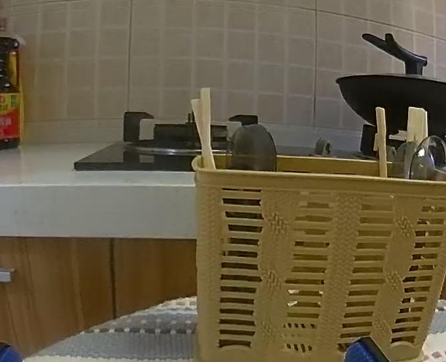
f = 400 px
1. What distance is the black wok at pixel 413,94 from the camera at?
62.3 cm
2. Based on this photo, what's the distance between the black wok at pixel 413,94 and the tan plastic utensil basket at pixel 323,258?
50.0 cm
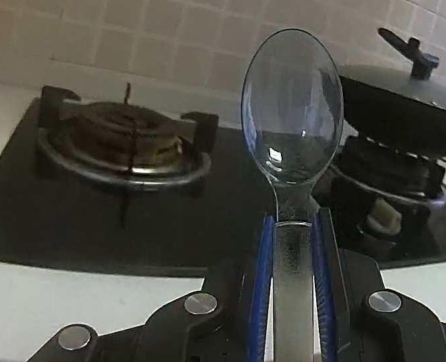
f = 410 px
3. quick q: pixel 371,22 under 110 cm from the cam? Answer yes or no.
yes
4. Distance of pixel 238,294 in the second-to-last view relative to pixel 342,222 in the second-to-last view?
8.2 cm
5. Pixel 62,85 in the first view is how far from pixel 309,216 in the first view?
82.7 cm
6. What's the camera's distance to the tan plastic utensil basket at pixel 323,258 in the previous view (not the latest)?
24.7 cm
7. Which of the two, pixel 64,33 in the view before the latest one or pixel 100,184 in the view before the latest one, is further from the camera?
pixel 64,33 in the view before the latest one
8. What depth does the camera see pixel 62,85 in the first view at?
89.7 cm
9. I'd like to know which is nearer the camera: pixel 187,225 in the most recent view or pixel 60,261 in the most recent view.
pixel 60,261 in the most recent view
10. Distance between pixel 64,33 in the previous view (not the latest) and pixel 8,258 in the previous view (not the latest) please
69.5 cm
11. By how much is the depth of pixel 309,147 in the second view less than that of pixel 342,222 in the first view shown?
11.2 cm
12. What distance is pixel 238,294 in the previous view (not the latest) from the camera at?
25.6 cm
